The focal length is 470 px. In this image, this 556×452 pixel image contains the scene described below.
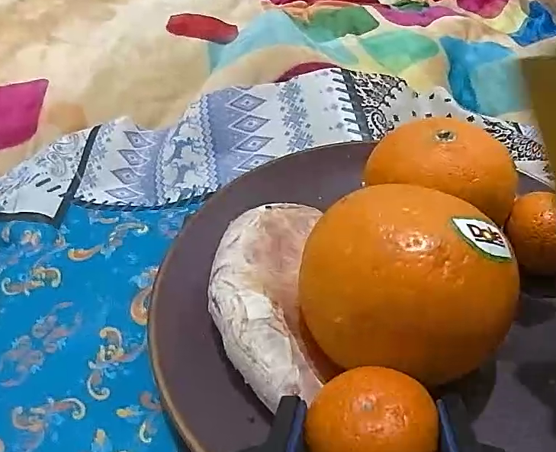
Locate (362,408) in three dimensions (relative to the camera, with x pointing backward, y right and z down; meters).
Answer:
(-0.098, 0.018, 0.041)

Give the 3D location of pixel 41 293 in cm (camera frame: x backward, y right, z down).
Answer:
(-18.2, -10.3, 2.5)

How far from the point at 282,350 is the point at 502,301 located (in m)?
0.063

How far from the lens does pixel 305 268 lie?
0.430 ft

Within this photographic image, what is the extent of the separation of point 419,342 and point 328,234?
38 millimetres

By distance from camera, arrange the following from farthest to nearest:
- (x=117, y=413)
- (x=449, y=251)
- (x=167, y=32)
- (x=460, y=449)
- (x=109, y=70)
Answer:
(x=167, y=32) → (x=109, y=70) → (x=117, y=413) → (x=449, y=251) → (x=460, y=449)

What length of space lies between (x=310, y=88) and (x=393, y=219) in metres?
0.251

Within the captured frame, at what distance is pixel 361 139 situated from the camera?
1.056 feet

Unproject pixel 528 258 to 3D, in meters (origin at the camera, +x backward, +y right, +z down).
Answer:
(-0.165, 0.098, 0.011)

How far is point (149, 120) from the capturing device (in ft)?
1.268

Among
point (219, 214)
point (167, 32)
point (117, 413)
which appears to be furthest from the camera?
point (167, 32)

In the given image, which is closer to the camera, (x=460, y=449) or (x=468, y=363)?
(x=460, y=449)

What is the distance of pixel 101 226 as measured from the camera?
0.315 metres

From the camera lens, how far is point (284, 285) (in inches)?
5.99

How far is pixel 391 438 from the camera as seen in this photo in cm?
9.3

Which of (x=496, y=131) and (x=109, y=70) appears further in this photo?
(x=109, y=70)

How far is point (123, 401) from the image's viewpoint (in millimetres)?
148

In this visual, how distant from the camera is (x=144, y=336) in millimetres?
170

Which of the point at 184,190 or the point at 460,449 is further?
the point at 184,190

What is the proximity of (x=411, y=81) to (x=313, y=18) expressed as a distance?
218 mm

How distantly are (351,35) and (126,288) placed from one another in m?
0.427

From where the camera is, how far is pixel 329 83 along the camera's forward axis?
347 millimetres

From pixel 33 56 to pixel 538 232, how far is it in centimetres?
51.0
